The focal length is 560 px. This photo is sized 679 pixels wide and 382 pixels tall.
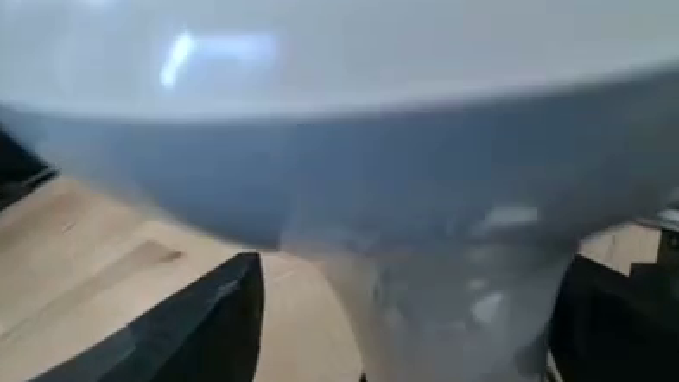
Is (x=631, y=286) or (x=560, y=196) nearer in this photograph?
(x=560, y=196)

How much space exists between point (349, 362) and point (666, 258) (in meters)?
0.115

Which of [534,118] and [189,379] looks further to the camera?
[189,379]

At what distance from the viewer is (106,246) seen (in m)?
0.292

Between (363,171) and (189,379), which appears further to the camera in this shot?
(189,379)

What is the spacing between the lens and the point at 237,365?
87 mm

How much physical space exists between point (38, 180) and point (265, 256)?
0.181 metres

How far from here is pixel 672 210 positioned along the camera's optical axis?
159mm

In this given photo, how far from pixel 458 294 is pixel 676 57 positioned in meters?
0.041

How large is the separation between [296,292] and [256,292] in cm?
15.4

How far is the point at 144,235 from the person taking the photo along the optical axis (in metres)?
0.295

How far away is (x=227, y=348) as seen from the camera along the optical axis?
0.268 feet

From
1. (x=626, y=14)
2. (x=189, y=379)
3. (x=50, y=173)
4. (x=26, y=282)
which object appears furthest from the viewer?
(x=50, y=173)

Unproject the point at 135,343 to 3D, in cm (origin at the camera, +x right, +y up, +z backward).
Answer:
(-2.5, -1.8, -6.8)

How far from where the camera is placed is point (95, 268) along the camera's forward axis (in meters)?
0.279

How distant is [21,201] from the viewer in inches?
13.43

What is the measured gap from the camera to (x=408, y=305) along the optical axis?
0.246ft

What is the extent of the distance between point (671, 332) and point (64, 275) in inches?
10.80

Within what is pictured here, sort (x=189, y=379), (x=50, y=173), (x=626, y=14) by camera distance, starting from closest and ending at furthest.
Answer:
(x=626, y=14)
(x=189, y=379)
(x=50, y=173)

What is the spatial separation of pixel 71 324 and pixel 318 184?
24.0 centimetres

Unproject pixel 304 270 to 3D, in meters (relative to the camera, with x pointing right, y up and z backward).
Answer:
(-0.016, -0.037, -0.260)

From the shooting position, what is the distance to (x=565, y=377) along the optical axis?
0.095m

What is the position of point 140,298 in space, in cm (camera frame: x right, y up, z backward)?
(-9.1, -4.9, -25.7)
